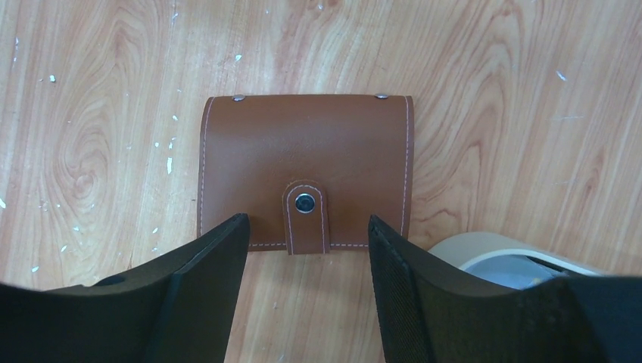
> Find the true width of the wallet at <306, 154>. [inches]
About 4.1 inches.
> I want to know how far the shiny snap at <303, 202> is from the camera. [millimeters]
About 155 millimeters.
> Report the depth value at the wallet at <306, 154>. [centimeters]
About 15.8 centimeters.
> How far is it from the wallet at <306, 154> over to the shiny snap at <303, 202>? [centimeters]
About 2.3 centimeters.
